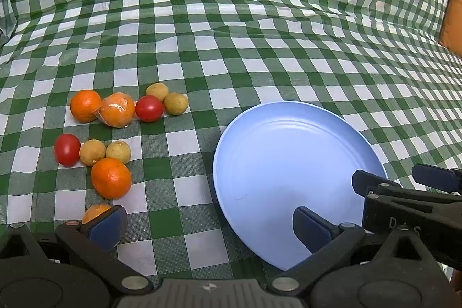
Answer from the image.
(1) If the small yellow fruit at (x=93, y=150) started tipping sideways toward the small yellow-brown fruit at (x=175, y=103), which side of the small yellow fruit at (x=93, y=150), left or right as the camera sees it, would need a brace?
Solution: right
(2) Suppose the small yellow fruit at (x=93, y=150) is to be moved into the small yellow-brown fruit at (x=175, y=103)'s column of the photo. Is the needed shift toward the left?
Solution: no
